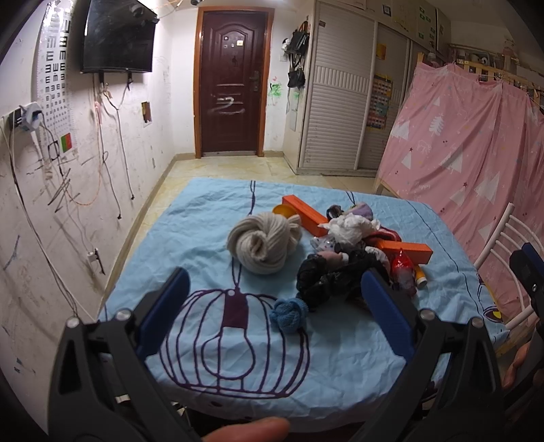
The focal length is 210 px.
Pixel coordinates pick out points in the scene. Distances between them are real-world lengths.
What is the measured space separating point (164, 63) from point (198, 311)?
8.035 feet

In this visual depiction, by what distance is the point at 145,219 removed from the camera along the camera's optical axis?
1.443 m

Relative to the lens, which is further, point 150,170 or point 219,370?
point 150,170

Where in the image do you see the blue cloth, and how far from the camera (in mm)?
[204, 224], 305 mm

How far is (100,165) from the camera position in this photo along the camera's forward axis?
0.819 m

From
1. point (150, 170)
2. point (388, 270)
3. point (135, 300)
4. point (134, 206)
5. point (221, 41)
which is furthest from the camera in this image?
point (221, 41)

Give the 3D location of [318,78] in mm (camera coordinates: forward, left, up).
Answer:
(1716, -425, 1350)

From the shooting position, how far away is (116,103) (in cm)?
88.0

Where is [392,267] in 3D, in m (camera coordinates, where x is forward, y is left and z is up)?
(0.222, -0.143, -0.063)

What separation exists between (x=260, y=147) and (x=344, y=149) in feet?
3.543

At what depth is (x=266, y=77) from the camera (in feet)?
6.946

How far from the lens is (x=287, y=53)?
1.956m

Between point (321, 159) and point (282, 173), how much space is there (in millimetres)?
480

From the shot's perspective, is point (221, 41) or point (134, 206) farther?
point (221, 41)

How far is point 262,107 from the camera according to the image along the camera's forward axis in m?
2.334

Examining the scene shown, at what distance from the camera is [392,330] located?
0.227 feet

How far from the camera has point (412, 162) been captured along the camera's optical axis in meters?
1.446

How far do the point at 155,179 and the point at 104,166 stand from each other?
0.915 meters
